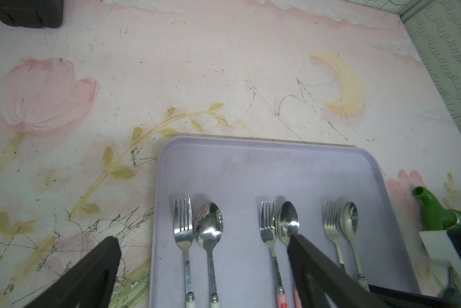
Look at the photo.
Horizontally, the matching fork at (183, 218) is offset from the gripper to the left.
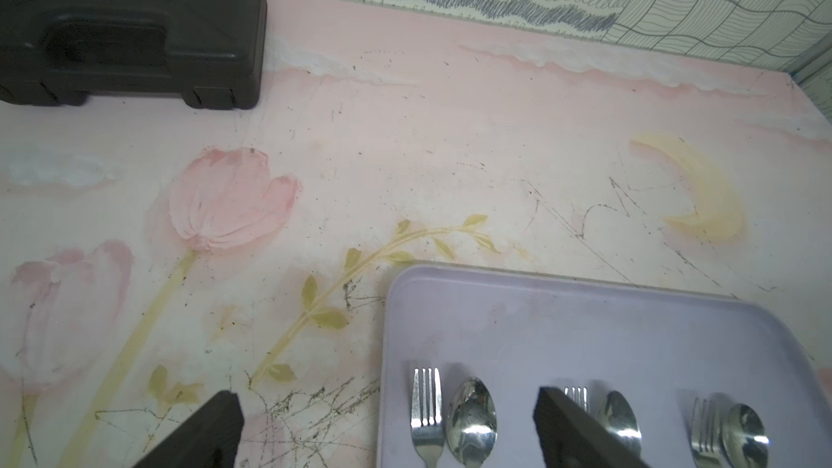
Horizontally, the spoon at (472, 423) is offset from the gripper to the right.
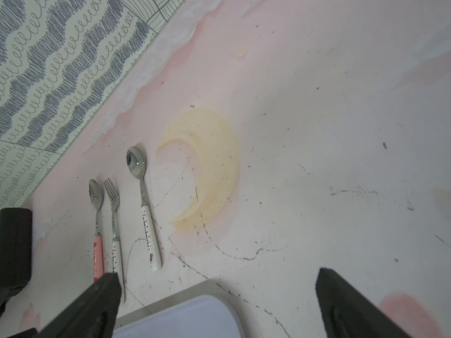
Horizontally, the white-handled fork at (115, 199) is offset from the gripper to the left.
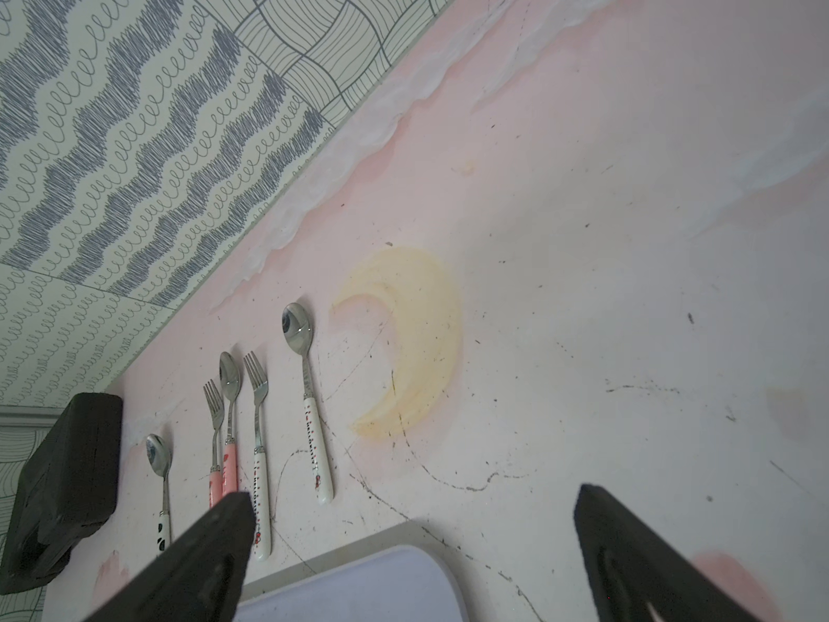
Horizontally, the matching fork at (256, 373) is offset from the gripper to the left.
